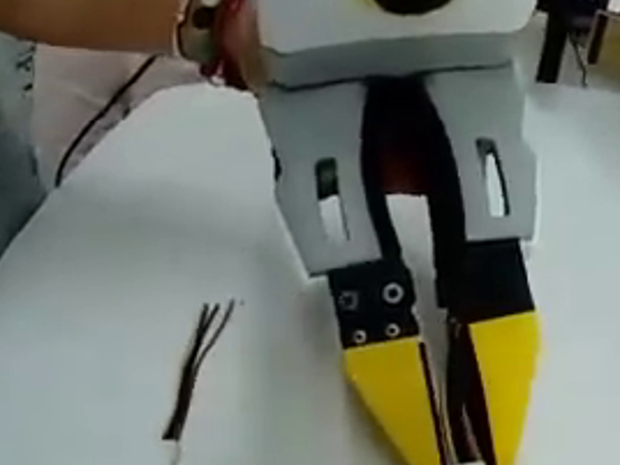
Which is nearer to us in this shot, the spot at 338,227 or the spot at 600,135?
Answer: The spot at 338,227.
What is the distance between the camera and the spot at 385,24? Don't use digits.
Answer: Twelve centimetres.
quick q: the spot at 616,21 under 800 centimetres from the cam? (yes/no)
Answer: Yes.
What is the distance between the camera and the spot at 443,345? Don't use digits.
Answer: Nineteen centimetres.
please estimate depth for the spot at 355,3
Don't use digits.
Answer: Twelve centimetres.
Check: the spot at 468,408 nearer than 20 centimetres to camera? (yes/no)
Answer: Yes.
